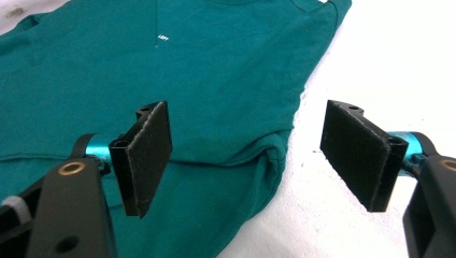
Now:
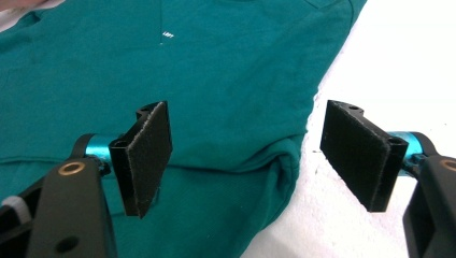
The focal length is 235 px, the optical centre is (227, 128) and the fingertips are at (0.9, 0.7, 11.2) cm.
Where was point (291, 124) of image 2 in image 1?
[279, 120]
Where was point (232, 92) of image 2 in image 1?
[224, 92]
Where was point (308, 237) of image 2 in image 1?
[293, 224]
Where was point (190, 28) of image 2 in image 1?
[185, 31]
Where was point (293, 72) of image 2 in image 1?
[280, 72]
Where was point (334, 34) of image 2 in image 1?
[320, 36]
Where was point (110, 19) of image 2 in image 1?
[107, 23]
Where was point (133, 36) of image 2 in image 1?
[130, 38]
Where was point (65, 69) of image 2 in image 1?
[63, 70]
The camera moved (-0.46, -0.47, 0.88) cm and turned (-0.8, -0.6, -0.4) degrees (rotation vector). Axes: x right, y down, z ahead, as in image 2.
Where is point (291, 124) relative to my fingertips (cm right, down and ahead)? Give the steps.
Same point in image 1: (279, 120)
Lens distortion: small
With the camera's turn undone = (279, 120) rotated by (0.8, 0.6, 0.4) degrees = (282, 117)
Parallax in x = 282 - 291 = -9 px, too small to triangulate
Depth: about 15.7 cm
Right of the camera = (x - centre x) * depth / focal length = (291 - 227) * 15.7 / 235 = 4.3 cm
Down from the camera = (y - centre y) * depth / focal length = (124 - 128) * 15.7 / 235 = -0.3 cm
Offset = (right, down, depth) - fingertips = (4.3, -0.3, 15.7) - (0.9, 0.7, 11.2) = (3.4, -1.0, 4.5) cm
If I closed now, would that point be between the fingertips? no
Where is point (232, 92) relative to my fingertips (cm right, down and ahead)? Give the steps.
Same point in image 1: (224, 92)
Lens distortion: small
With the camera's turn undone = (224, 92) rotated by (0.8, 0.6, 0.4) degrees = (227, 89)
Parallax in x = 227 - 232 = -5 px, too small to triangulate
Depth: about 18.2 cm
Right of the camera = (x - centre x) * depth / focal length = (232 - 227) * 18.2 / 235 = 0.4 cm
Down from the camera = (y - centre y) * depth / focal length = (92 - 128) * 18.2 / 235 = -2.8 cm
Offset = (right, down, depth) - fingertips = (0.4, -2.8, 18.2) - (0.9, 0.7, 11.2) = (-0.5, -3.5, 7.0) cm
If I closed now, would that point be between the fingertips? no
